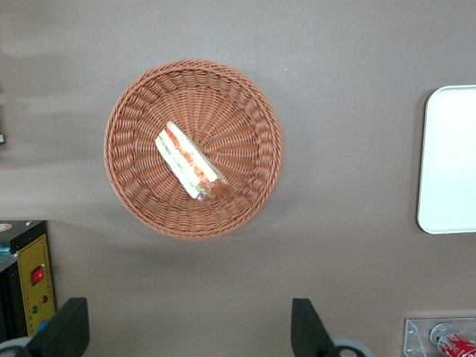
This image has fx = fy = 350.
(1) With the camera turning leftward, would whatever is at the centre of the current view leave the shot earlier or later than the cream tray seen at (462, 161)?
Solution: later
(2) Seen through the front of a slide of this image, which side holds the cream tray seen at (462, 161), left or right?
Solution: right
